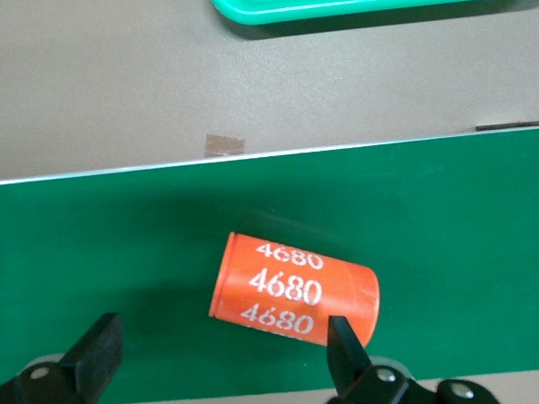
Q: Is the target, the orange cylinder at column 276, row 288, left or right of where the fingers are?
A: right
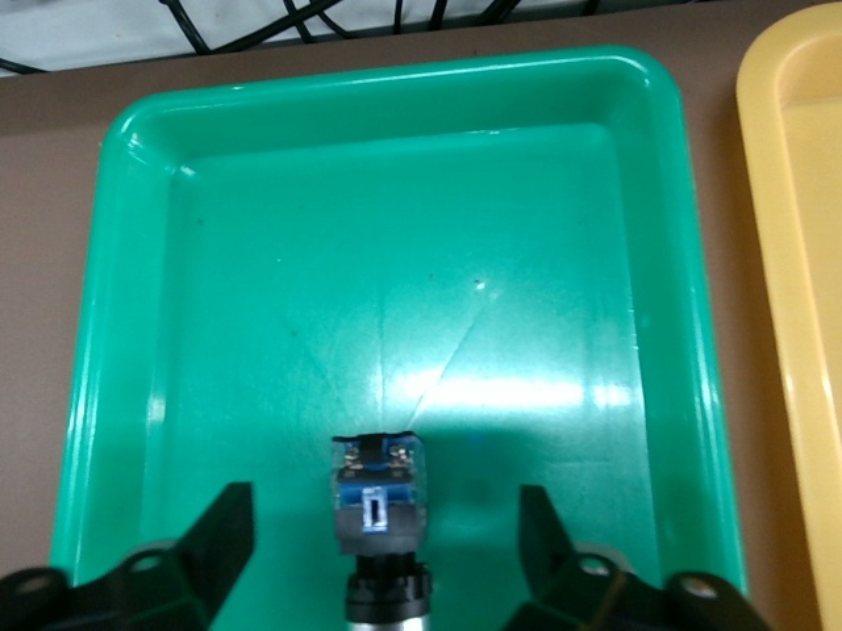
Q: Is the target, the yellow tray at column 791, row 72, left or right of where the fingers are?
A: right
